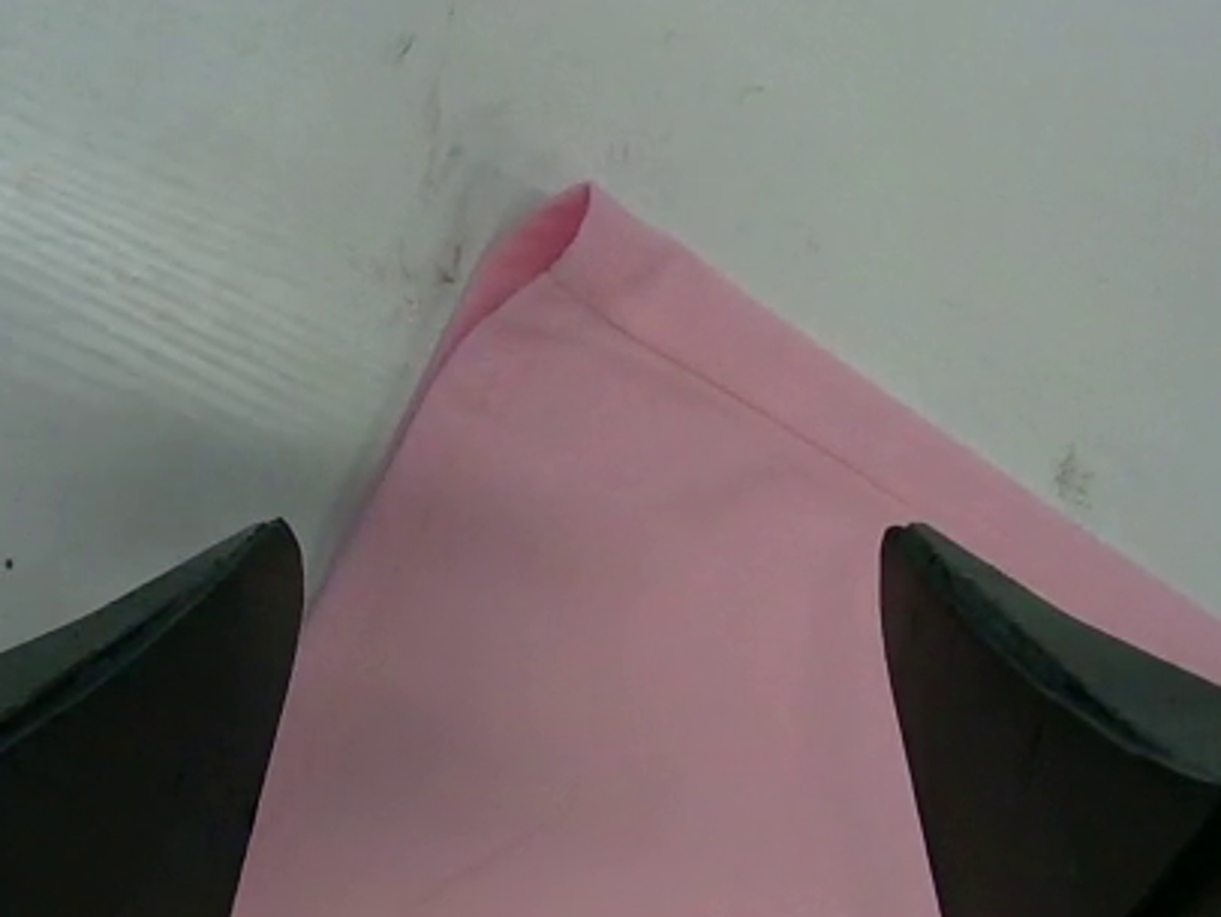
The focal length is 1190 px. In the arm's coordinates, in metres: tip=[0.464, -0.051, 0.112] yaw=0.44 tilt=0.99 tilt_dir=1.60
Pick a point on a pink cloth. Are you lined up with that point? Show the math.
Pink cloth: at (587, 861)
Spot straight below the gripper: (359, 489)
Error right in the picture: about 0.053 m
Error up in the picture: about -0.083 m
Picture right, in the arm's axes = (cos(yaw), sin(yaw)) = (cos(0.44), sin(0.44)) = (0.905, 0.426)
Picture up, in the arm's axes = (-sin(yaw), cos(yaw)) = (-0.426, 0.905)
Move = error right * picture right + error up * picture up = 0.053 * (0.905, 0.426) + (-0.083) * (-0.426, 0.905) = (0.083, -0.053) m
New position = tip + move = (0.464, -0.051) + (0.083, -0.053) = (0.547, -0.104) m
Distance to move = sqrt(0.083^2 + (-0.053)^2) = 0.098 m
Lined up (within 0.02 m)? 0.098 >= 0.02, so no
